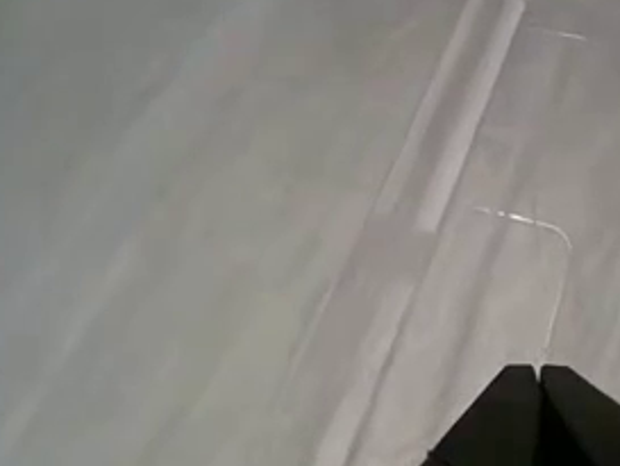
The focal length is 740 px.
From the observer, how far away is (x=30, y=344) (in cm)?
16.1

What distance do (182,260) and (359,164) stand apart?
0.146 feet

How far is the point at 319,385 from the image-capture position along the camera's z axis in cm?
14.2

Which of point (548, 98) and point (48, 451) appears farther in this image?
point (548, 98)

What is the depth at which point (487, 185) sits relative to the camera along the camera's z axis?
0.16 meters

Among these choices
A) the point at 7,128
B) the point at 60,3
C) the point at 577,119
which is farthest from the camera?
the point at 60,3

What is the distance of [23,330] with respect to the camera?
0.536ft

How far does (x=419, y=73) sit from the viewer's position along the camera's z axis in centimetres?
18.4

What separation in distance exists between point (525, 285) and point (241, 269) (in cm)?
6.0

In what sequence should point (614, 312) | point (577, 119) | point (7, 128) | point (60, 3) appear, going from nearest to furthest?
point (614, 312), point (577, 119), point (7, 128), point (60, 3)

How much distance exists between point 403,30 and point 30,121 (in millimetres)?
96

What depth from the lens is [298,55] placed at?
0.641ft

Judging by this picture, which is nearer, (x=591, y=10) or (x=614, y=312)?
(x=614, y=312)

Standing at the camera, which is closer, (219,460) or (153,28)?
(219,460)

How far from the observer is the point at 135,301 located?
16.2 centimetres

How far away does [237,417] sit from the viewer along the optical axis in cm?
14.2

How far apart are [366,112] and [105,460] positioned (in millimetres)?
95

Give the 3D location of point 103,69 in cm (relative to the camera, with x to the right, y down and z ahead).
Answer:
(-5.2, -4.2, 20.6)

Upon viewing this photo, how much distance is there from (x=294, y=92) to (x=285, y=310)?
62mm

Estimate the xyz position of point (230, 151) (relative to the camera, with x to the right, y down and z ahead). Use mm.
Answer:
(-18, -19, 181)

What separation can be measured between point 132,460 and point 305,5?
4.96 inches

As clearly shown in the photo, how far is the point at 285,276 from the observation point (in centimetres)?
15.8

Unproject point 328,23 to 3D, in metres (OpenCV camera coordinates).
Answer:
(0.006, -0.055, 0.200)
